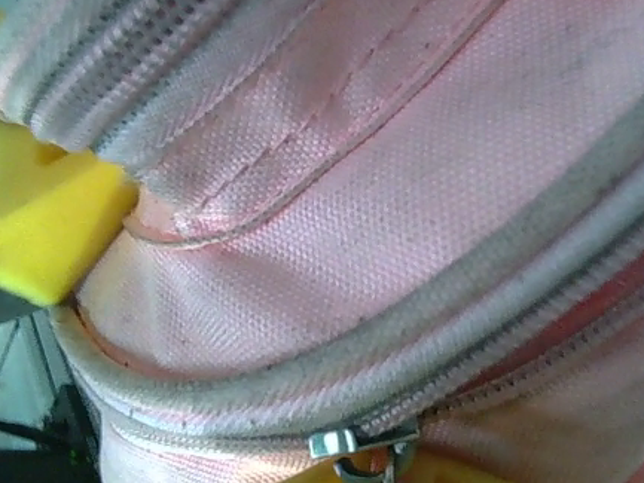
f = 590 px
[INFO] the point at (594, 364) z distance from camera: 6.8 centimeters
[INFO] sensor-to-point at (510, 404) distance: 7.3 centimeters
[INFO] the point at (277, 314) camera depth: 7.9 centimeters
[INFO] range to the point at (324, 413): 7.4 centimeters
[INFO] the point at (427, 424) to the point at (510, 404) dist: 1.1 centimeters
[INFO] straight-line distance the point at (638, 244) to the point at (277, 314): 4.5 centimeters
